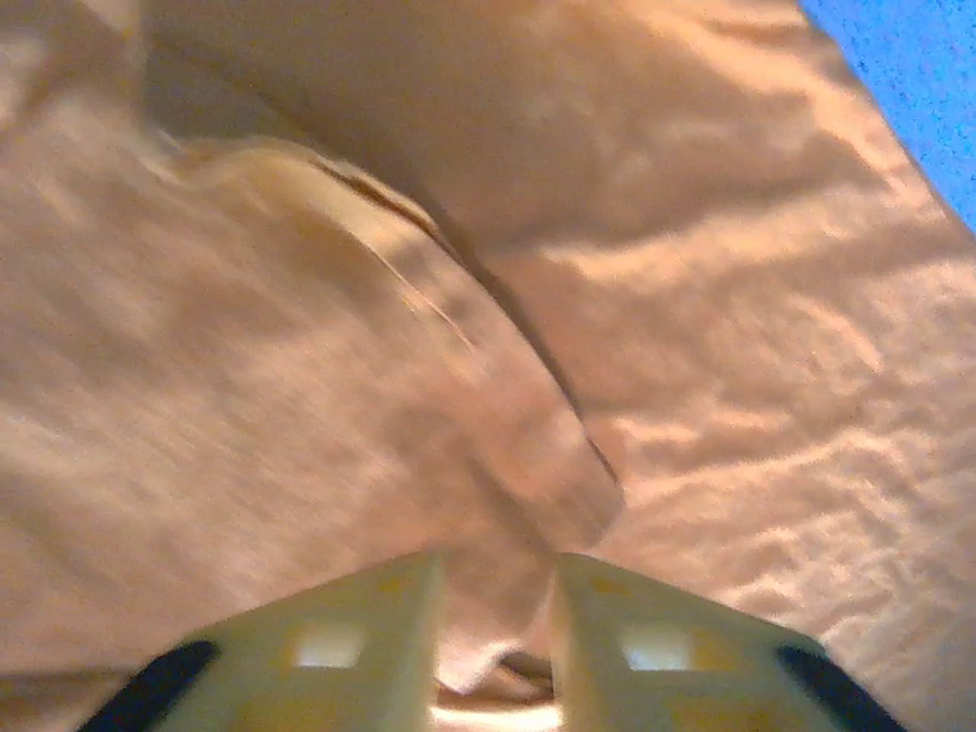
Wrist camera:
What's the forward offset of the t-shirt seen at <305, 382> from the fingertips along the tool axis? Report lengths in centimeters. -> 6.3
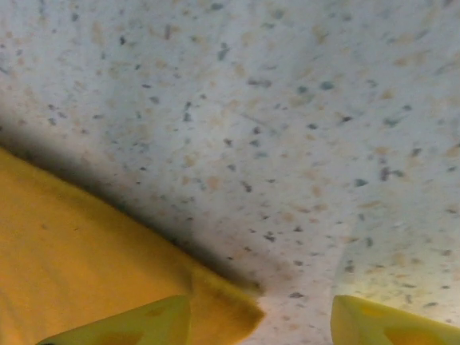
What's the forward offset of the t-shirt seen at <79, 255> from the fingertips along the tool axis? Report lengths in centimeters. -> 2.8
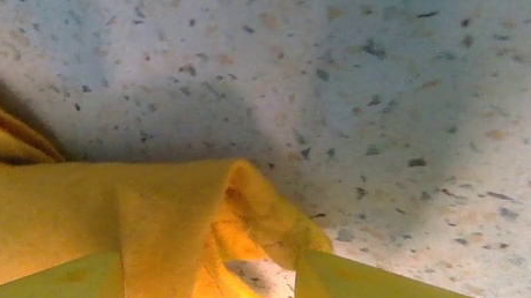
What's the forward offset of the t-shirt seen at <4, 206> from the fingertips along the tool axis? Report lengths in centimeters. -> 2.4
